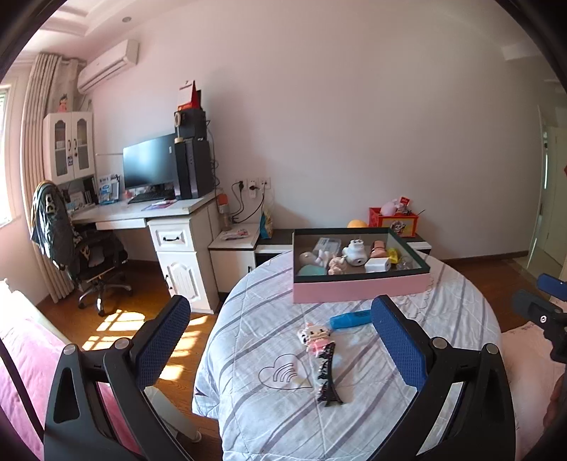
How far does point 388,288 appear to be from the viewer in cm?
37.1

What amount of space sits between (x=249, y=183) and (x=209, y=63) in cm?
103.9

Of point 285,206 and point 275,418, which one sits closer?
point 275,418

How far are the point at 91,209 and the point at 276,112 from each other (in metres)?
1.793

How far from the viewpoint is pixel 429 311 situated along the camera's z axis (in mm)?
314

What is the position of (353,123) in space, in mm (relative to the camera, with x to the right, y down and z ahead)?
(528, -780, 1339)

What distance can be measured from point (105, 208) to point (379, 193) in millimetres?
2216

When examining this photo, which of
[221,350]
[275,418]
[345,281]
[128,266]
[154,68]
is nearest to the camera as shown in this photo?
[275,418]

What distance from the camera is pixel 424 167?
1.381 meters

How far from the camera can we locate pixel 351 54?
1.142 meters

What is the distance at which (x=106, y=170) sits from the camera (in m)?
1.593

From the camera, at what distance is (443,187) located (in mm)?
1410

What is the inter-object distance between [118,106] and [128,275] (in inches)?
65.09

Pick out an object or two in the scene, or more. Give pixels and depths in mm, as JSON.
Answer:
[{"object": "black hair clip", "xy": [327, 375], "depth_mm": 226}, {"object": "round table", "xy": [460, 301], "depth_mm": 315}, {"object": "office chair", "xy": [95, 255], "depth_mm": 1185}, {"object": "blue marker", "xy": [349, 318], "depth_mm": 320}, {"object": "white desk", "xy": [141, 212], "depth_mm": 1124}]

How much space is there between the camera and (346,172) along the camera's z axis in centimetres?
146.5

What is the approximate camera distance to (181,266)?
121.4cm

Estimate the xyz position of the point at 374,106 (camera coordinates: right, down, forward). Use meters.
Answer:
(0.686, -0.915, 1.277)

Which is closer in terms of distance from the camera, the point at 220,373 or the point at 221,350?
the point at 220,373
